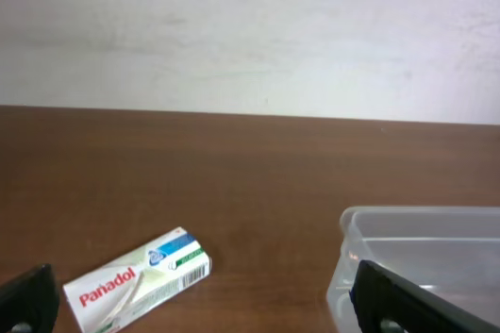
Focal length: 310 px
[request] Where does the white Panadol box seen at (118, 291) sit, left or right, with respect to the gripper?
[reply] Should be left.
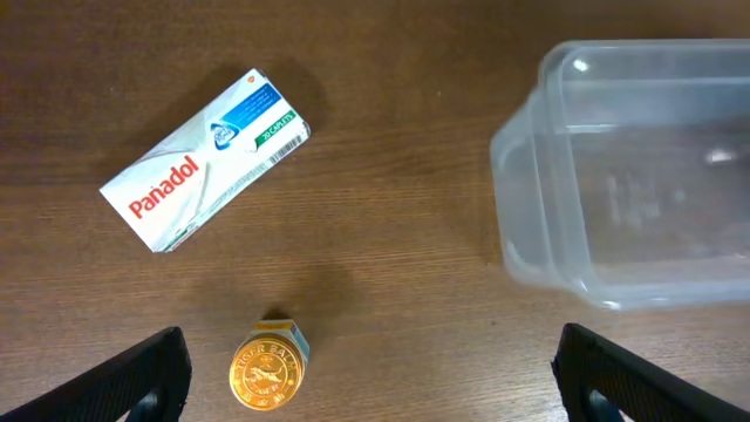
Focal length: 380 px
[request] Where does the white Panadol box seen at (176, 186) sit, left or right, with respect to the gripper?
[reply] Should be left.
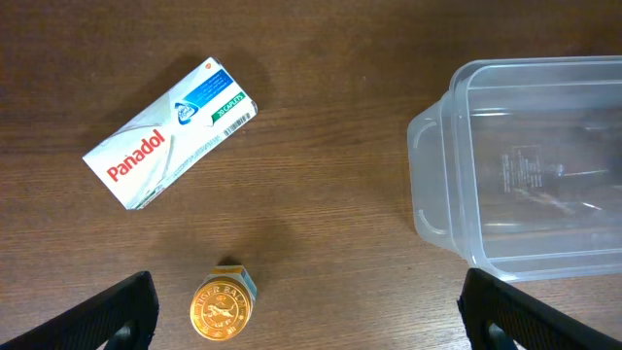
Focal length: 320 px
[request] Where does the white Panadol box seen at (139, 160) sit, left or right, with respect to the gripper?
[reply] Should be left.
